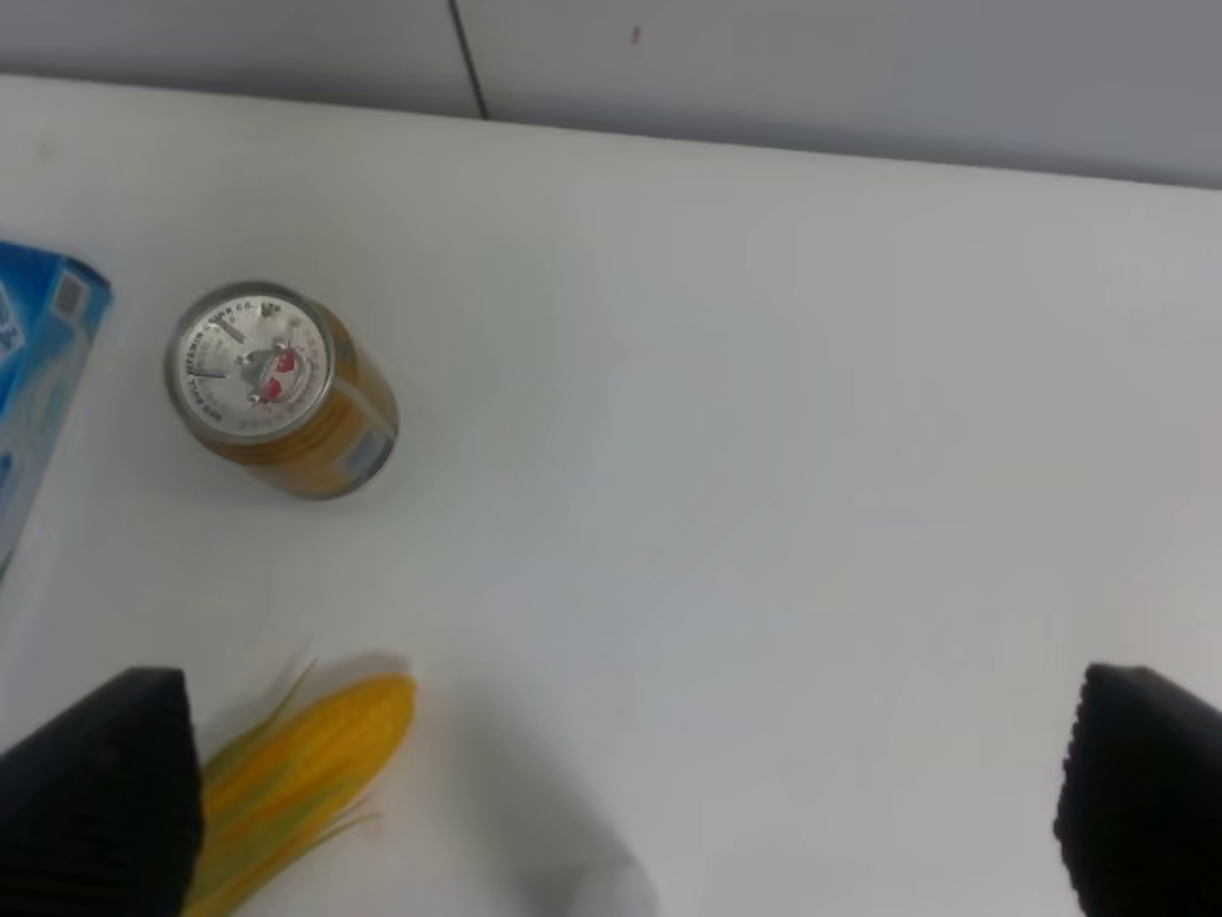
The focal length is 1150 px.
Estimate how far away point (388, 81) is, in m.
0.532
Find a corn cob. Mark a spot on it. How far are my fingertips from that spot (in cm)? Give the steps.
Where the fingertips would meet: at (651, 760), depth ≈ 12.0 cm
Corn cob: at (281, 784), depth ≈ 42.5 cm
Forward = object depth − fingertip depth = 42.5 − 12.0 = 30.5 cm
Right of the fingertips ≈ -12.4 cm
Down from the fingertips ≈ 8.6 cm
Straight-line distance = √(forward² + right² + down²) = √(30.5² + (-12.4)² + 8.6²) = 34.0 cm
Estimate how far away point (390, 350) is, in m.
0.508
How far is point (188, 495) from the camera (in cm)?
49.3
